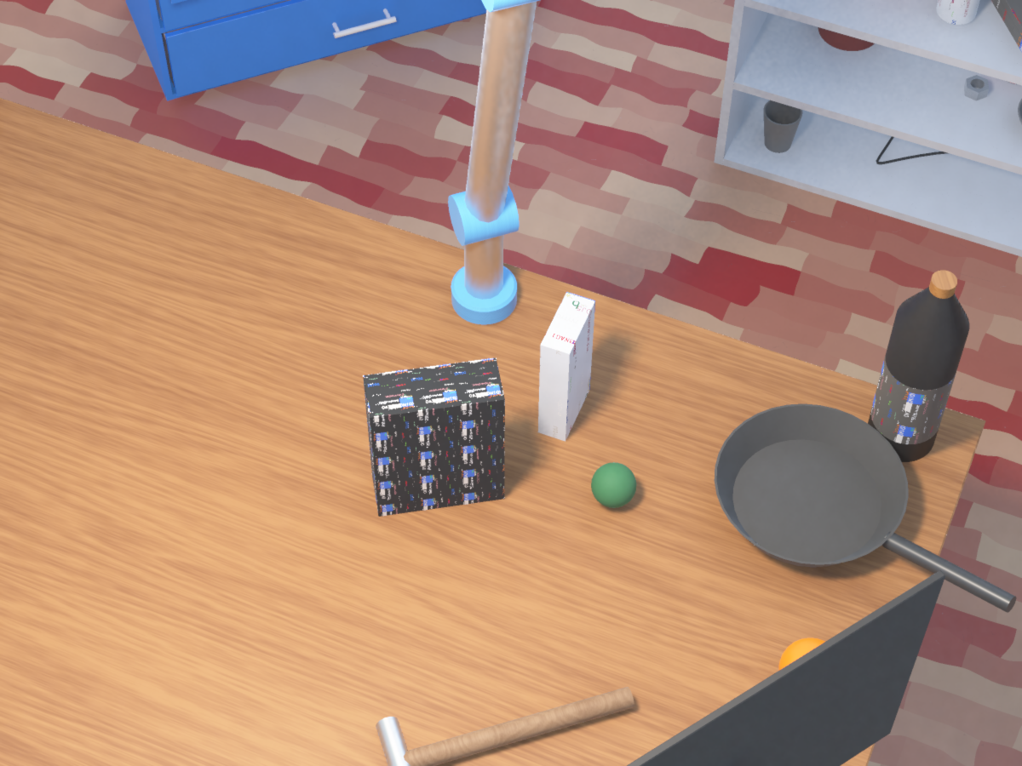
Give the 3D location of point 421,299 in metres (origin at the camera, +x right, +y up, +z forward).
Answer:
(-0.122, 0.114, 2.665)

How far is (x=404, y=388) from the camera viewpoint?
231.0cm

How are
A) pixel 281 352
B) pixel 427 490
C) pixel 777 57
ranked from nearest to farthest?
pixel 427 490 < pixel 281 352 < pixel 777 57

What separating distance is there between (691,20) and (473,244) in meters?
1.507

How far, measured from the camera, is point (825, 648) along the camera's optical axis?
1.876 meters

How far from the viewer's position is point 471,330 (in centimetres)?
263.3

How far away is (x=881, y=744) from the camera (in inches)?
116.00

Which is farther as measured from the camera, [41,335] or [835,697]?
[41,335]

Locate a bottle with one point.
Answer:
(920,368)

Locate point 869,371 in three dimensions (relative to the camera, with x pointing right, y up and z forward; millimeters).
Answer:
(615, 20, 3365)

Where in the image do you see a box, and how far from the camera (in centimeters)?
[436, 436], 233.7 centimeters

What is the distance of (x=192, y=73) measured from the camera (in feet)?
12.132

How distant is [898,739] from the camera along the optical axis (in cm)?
295.2

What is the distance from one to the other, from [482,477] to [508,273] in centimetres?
34.7

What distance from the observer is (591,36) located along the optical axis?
3.855 meters

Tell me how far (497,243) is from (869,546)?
609 millimetres

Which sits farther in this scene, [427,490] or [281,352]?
[281,352]

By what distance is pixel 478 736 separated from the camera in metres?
2.248

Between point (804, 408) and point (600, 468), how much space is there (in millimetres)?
281
